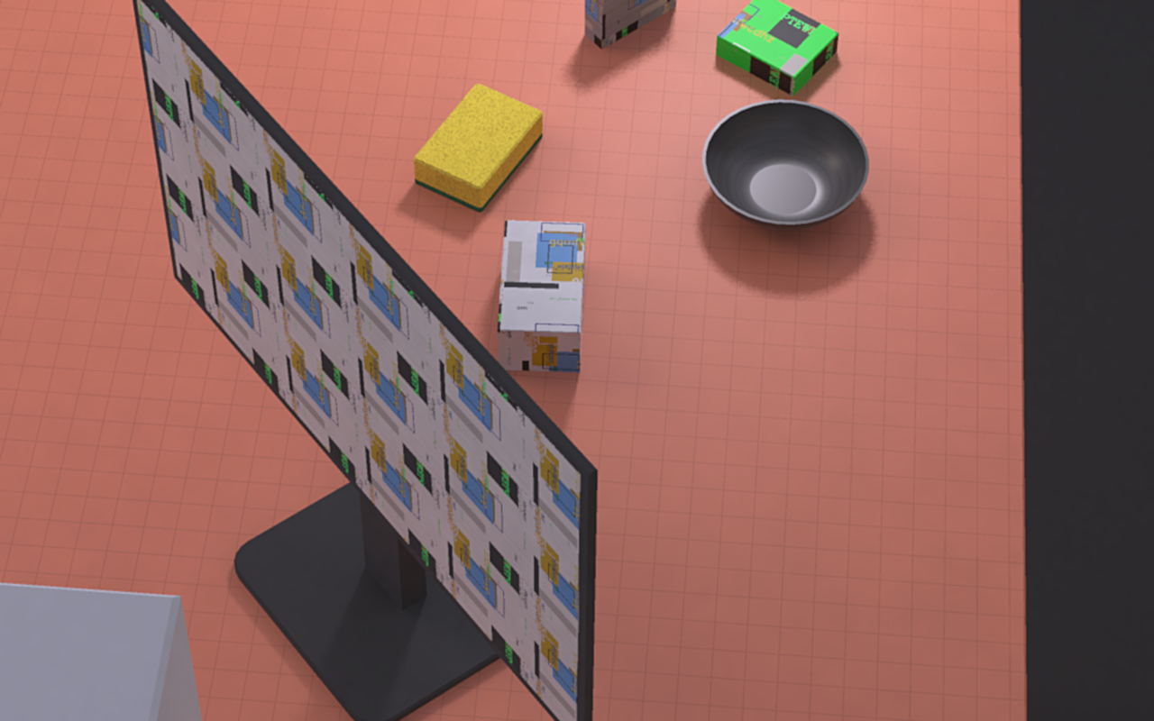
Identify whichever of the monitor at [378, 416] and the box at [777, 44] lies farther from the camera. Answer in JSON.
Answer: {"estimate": "box"}
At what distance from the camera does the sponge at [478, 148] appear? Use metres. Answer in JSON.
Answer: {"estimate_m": 2.86}
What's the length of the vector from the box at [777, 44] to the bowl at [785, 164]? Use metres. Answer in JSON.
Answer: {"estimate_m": 0.14}
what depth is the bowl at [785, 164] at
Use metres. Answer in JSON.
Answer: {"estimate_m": 2.89}
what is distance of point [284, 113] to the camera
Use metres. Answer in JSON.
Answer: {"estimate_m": 2.93}
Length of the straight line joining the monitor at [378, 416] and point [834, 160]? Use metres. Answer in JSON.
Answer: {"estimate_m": 0.70}
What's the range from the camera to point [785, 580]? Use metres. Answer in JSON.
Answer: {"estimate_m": 2.60}
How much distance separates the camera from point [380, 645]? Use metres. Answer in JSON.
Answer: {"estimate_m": 2.55}
